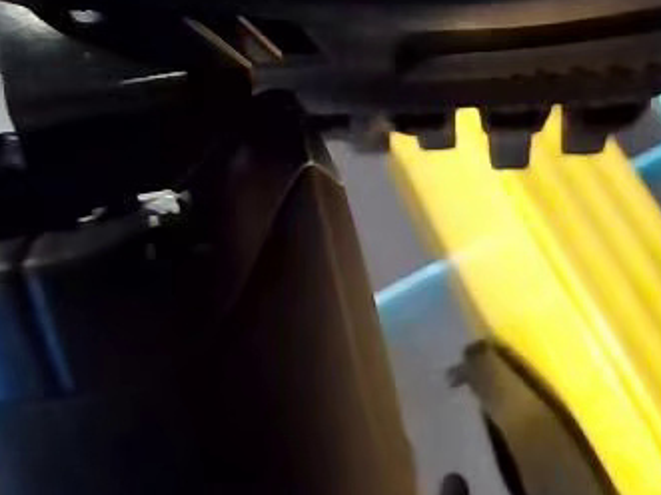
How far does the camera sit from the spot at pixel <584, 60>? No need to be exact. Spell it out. Six centimetres
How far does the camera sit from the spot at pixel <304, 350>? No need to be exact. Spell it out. Six centimetres
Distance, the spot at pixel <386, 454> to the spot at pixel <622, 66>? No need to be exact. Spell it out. Five centimetres
